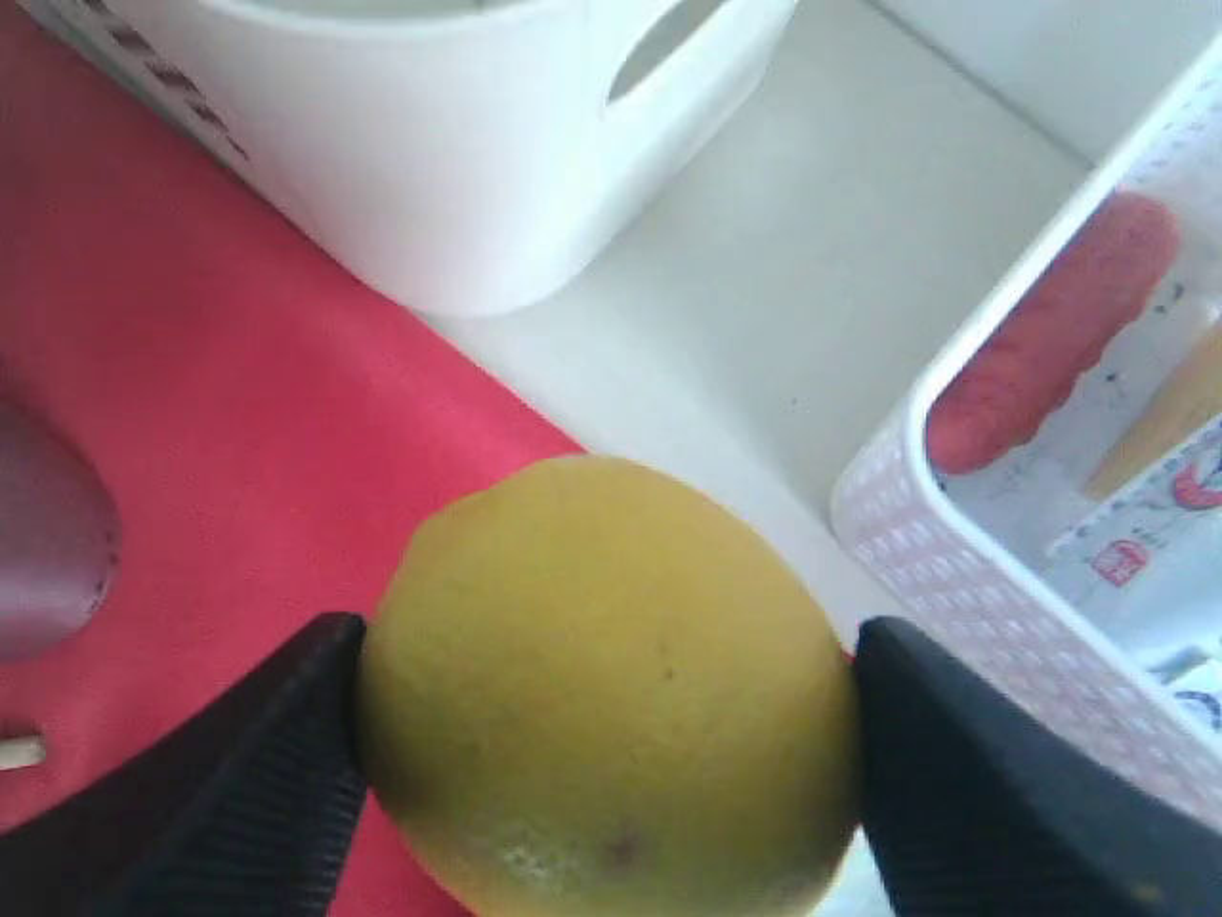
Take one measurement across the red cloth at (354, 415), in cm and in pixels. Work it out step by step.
Real span ≈ 12.8 cm
Edges: (44, 415), (535, 415)
Apparent span = 535 - 44 = 491 px
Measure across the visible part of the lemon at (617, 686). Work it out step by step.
Real span ≈ 5.4 cm
Edges: (359, 686), (852, 686)
Apparent span = 852 - 359 = 493 px
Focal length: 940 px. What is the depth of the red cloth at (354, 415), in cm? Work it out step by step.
Depth = focal length × real span / apparent span = 940 × 12.8 / 491 = 24.5 cm
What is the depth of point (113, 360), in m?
0.252
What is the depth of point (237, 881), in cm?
8.2
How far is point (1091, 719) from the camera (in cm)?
21.5
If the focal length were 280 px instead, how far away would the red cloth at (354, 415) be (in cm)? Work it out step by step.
Depth = focal length × real span / apparent span = 280 × 12.8 / 491 = 7.3 cm
